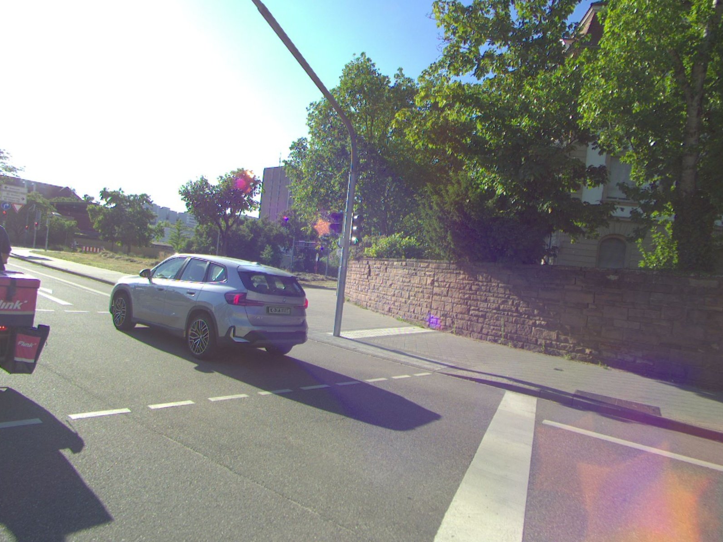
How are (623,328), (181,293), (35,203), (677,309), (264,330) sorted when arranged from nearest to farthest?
(264,330)
(181,293)
(677,309)
(623,328)
(35,203)

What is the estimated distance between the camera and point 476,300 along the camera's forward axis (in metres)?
14.1

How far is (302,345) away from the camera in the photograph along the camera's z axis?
23.5ft

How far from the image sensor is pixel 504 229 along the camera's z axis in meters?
12.1

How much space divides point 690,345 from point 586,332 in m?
2.15

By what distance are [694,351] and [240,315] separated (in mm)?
9700

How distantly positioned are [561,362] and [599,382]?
6.99 feet

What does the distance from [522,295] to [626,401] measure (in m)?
5.32

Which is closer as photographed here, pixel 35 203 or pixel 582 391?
pixel 582 391

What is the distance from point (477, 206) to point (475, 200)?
0.59ft

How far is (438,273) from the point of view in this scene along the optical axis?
15526 mm

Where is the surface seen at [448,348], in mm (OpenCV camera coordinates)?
(2270, 1943, 11656)

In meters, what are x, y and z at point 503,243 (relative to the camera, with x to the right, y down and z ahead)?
(3.91, -0.74, 12.35)

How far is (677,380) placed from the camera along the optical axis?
9920mm

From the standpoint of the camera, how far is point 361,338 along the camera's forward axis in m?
11.8

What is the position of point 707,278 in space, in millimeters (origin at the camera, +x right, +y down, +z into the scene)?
(7498, 148, 9712)

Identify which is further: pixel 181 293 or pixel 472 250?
pixel 472 250

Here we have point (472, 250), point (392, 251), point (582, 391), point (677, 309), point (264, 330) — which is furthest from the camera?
point (392, 251)

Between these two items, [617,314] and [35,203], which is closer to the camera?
[617,314]

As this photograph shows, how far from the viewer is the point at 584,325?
11433 millimetres

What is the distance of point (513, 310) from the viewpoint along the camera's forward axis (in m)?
12.9

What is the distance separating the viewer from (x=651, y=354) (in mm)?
10307

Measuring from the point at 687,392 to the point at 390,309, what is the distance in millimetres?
10694
